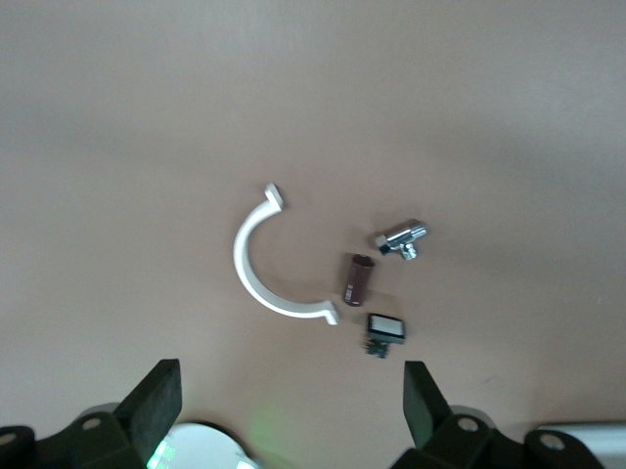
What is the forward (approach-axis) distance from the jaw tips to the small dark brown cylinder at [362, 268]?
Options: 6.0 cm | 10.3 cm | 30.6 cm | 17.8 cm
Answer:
30.6 cm
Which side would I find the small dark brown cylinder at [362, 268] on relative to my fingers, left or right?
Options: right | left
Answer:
right
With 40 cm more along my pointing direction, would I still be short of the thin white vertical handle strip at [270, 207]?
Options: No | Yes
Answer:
No
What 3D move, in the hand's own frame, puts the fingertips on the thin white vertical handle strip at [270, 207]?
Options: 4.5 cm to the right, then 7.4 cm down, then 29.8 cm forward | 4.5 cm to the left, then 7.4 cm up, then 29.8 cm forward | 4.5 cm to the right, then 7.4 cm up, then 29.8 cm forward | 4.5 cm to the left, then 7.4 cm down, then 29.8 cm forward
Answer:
4.5 cm to the left, then 7.4 cm up, then 29.8 cm forward
